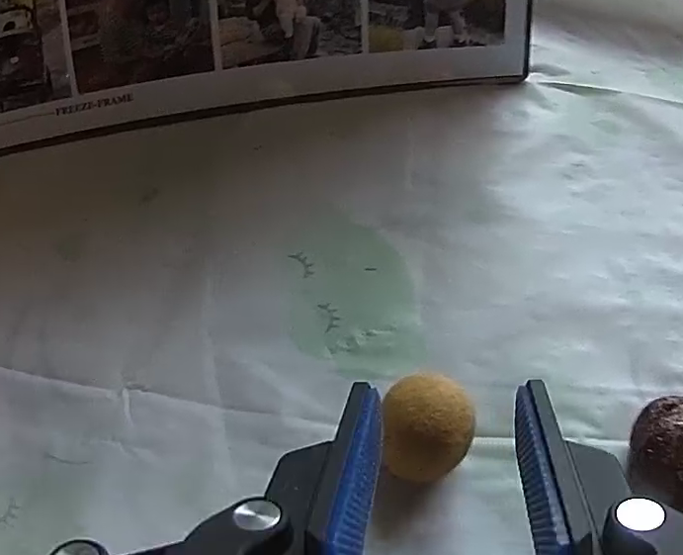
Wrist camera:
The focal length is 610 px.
farther from lens, the spot at 539,158 or the spot at 643,329	The spot at 539,158.
range to the spot at 233,351	18.0 centimetres.
farther from viewpoint the spot at 476,458 vs the spot at 595,194	The spot at 595,194.
depth of the spot at 94,425	16.2 centimetres.
the spot at 131,160 depth	23.7 centimetres.
the spot at 539,158 distance from the spot at 233,351	14.6 centimetres.
